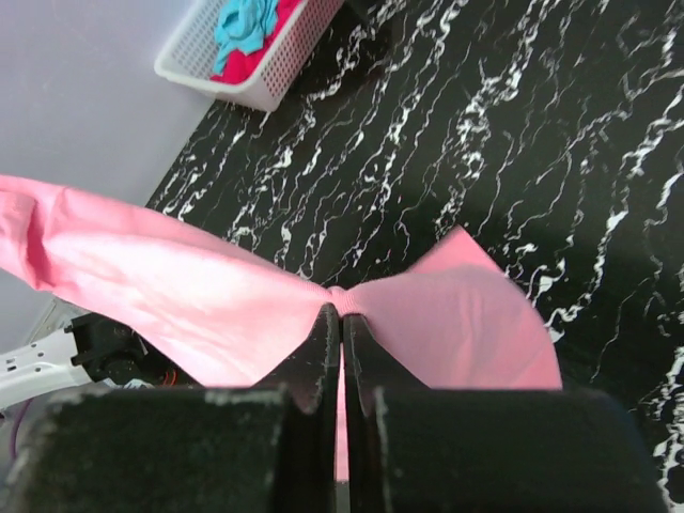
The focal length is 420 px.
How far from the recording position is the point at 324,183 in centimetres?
65.2

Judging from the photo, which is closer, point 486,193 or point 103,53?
point 486,193

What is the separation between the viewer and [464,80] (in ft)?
2.056

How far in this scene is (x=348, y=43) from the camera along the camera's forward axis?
74.0cm

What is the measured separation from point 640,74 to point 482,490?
2.219 ft

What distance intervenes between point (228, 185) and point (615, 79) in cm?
59.6

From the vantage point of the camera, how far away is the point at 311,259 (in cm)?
61.3

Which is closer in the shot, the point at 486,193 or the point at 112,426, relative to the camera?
the point at 112,426

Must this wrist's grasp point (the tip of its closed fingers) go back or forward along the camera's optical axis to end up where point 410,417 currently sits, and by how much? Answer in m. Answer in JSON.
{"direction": "back", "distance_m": 0.116}

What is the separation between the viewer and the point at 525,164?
548mm

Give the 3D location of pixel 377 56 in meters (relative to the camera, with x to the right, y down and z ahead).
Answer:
(0.053, -0.347, 0.704)

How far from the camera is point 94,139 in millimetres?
730

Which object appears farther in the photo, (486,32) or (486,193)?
(486,32)

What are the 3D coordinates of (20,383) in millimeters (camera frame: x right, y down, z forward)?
(-378, 141, 480)

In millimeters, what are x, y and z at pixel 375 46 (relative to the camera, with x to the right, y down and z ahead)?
(50, -369, 714)

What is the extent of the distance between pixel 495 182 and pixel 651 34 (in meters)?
0.283

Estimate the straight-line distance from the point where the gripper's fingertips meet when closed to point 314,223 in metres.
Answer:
0.491

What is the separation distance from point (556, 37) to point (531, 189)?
0.812ft

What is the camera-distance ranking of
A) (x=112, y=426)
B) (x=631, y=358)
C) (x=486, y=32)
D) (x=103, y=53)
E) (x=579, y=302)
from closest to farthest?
(x=112, y=426)
(x=631, y=358)
(x=579, y=302)
(x=486, y=32)
(x=103, y=53)

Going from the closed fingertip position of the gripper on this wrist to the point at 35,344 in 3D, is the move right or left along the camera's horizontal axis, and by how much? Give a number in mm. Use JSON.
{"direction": "left", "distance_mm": 376}

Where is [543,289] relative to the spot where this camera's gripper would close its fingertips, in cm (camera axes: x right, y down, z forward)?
(23.2, 1.3, 33.8)

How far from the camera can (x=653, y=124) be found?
507 mm

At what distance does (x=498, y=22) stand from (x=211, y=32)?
52.9 centimetres

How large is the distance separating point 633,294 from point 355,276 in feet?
1.073

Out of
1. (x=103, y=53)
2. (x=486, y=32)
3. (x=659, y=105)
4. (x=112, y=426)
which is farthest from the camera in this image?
(x=103, y=53)

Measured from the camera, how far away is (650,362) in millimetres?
426

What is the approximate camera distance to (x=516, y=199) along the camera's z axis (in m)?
0.535
